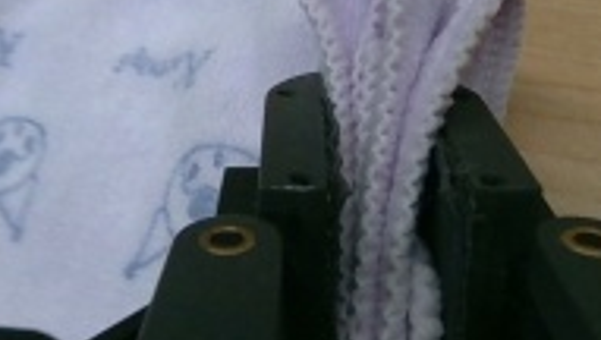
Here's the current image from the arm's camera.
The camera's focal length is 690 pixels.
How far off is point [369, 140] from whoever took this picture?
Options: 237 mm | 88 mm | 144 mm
88 mm

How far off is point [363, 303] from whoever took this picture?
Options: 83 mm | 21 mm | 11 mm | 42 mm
83 mm

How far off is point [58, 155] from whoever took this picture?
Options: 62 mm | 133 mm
133 mm

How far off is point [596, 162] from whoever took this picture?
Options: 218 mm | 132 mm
132 mm

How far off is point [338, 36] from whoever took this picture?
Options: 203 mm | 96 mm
96 mm

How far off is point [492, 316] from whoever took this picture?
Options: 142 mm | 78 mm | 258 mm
78 mm

